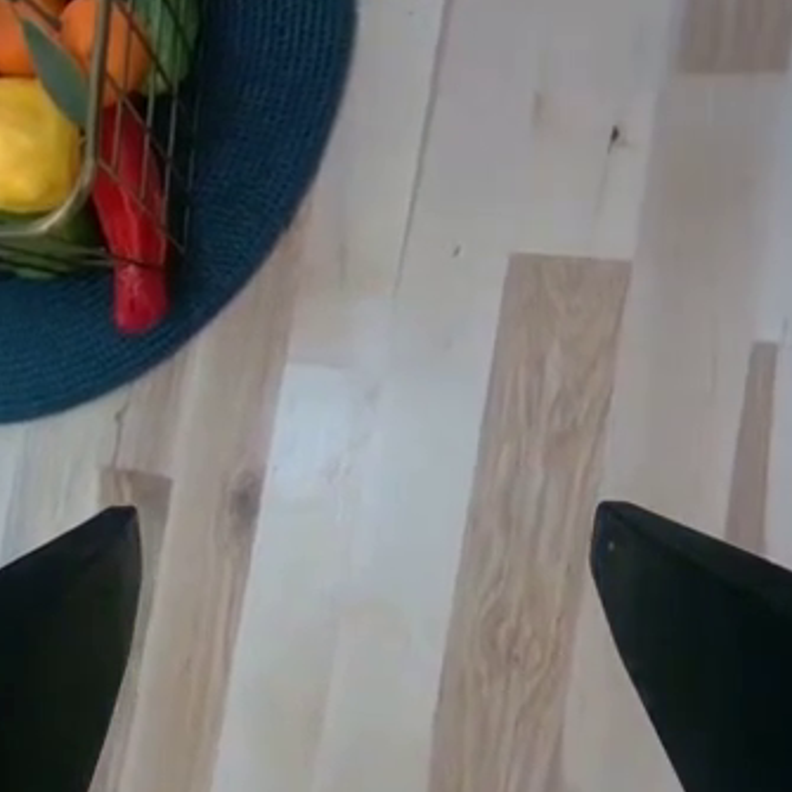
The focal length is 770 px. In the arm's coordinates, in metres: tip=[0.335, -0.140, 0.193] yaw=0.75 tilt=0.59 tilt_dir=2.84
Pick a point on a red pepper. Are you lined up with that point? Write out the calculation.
Red pepper: pixel (143, 242)
Going straight down, the gripper lands at: (487, 533)
Error right in the image ≈ -0.137 m
Error up in the image ≈ 0.125 m
Image right, in the arm's axes = (cos(yaw), sin(yaw)) = (cos(0.75), sin(0.75)) = (0.732, 0.682)
Image up, in the arm's axes = (-sin(yaw), cos(yaw)) = (-0.682, 0.732)
Move = error right * image right + error up * image up = -0.137 * (0.732, 0.682) + 0.125 * (-0.682, 0.732) = (-0.186, -0.002) m
Goal = tip + move = (0.335, -0.140) + (-0.186, -0.002) = (0.149, -0.142) m
Length of the move = sqrt((-0.186)^2 + (-0.002)^2) = 0.186 m
Lined up (within 0.02 m)? 0.186 >= 0.02, so no
